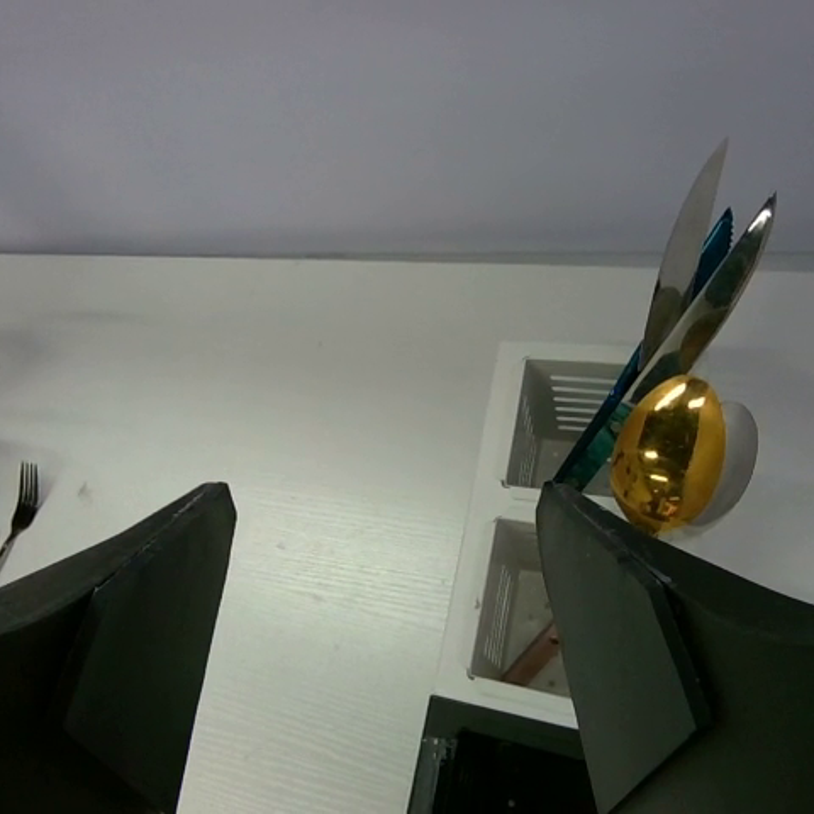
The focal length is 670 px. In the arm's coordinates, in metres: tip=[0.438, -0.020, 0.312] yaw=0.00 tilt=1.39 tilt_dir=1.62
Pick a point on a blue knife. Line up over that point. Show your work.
Blue knife: pixel (616, 401)
Where the gripper would land: (515, 674)
Offset right in the picture ≈ 0.073 m
Offset up in the picture ≈ 0.122 m
Picture right, in the arm's axes = (cos(yaw), sin(yaw)) = (cos(0.00), sin(0.00)) = (1.000, 0.000)
Picture up, in the arm's axes = (-sin(yaw), cos(yaw)) = (0.000, 1.000)
Move = offset right × picture right + offset up × picture up = 0.073 × (1.000, 0.000) + 0.122 × (0.000, 1.000) = (0.073, 0.122) m
Goal = tip + move = (0.438, -0.020) + (0.073, 0.122) = (0.511, 0.102) m
Distance to move = √(0.073² + 0.122²) = 0.142 m
Lined up before moving (within 0.02 m)? 0.142 ≥ 0.02, so no
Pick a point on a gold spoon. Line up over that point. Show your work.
Gold spoon: pixel (670, 451)
Where the gripper would land: (515, 674)
Offset right in the picture ≈ 0.086 m
Offset up in the picture ≈ 0.068 m
Picture right, in the arm's axes = (cos(yaw), sin(yaw)) = (cos(0.00), sin(0.00)) = (1.000, 0.000)
Picture up, in the arm's axes = (-sin(yaw), cos(yaw)) = (0.000, 1.000)
Move = offset right × picture right + offset up × picture up = 0.086 × (1.000, 0.000) + 0.068 × (0.000, 1.000) = (0.086, 0.068) m
Goal = tip + move = (0.438, -0.020) + (0.086, 0.068) = (0.524, 0.048) m
Distance to move = √(0.086² + 0.068²) = 0.110 m
Lined up before moving (within 0.02 m)? 0.110 ≥ 0.02, so no
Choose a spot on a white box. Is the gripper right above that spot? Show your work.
White box: pixel (521, 445)
Where the gripper would land: (515, 674)
Offset right in the picture ≈ 0.021 m
Offset up in the picture ≈ 0.106 m
Picture right, in the arm's axes = (cos(yaw), sin(yaw)) = (cos(0.00), sin(0.00)) = (1.000, 0.000)
Picture up, in the arm's axes = (-sin(yaw), cos(yaw)) = (0.000, 1.000)
Move = offset right × picture right + offset up × picture up = 0.021 × (1.000, 0.000) + 0.106 × (0.000, 1.000) = (0.021, 0.106) m
Goal = tip + move = (0.438, -0.020) + (0.021, 0.106) = (0.459, 0.086) m
Distance to move = √(0.021² + 0.106²) = 0.108 m
Lined up (within 0.02 m)? 0.108 ≥ 0.02, so no
